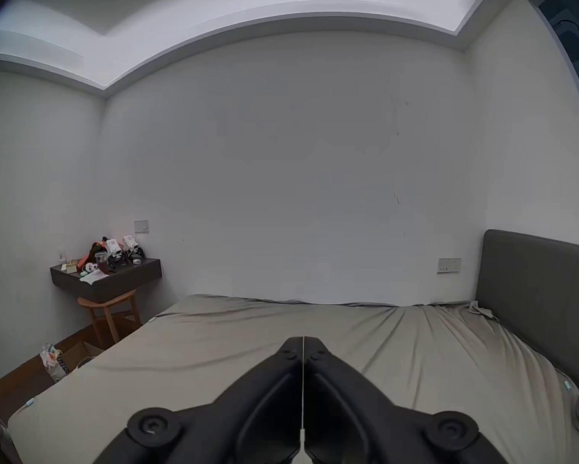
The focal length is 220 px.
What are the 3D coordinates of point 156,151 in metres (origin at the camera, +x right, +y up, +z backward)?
(-0.995, 0.611, -1.370)

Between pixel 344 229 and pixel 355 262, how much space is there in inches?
8.14

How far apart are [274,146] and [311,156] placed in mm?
231

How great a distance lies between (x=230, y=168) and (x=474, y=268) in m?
1.704

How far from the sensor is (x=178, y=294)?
1.450 meters

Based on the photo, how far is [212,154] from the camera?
4.243 ft

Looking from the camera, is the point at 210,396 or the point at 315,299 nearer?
the point at 210,396

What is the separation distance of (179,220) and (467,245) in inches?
75.37

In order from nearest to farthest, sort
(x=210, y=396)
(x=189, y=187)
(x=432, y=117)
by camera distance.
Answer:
(x=210, y=396) → (x=432, y=117) → (x=189, y=187)

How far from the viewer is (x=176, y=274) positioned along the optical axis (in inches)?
56.45

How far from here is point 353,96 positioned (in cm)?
110.5

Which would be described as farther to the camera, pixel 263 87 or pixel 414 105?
pixel 263 87

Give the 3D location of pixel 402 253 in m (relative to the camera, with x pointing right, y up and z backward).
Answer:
(0.661, -0.118, -1.148)

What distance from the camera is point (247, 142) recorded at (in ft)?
4.090

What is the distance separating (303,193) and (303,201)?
0.043 m

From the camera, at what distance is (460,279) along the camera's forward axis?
3.554 ft

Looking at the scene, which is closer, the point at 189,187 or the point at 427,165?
the point at 427,165

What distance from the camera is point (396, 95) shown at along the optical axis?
3.454 ft

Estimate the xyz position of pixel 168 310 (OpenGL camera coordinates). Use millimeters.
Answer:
(-733, -456, -1118)

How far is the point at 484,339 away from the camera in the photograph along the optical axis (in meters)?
0.650

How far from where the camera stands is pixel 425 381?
0.524 metres

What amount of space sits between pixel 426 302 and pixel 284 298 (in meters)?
0.916

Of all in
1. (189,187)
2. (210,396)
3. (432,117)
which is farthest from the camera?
(189,187)
